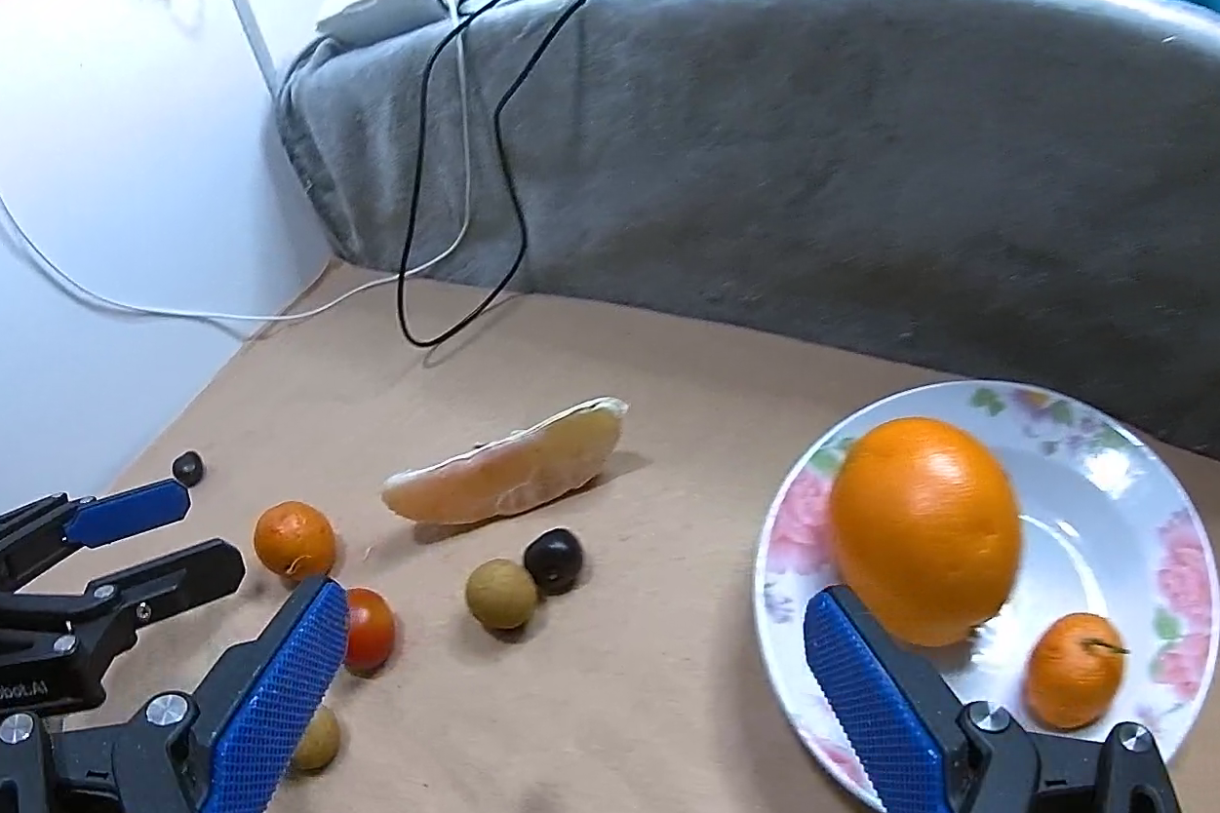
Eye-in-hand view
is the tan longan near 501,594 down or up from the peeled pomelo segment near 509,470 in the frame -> Down.
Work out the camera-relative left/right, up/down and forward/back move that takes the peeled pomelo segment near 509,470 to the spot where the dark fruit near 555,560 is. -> Right 20 mm; down 32 mm; back 31 mm.
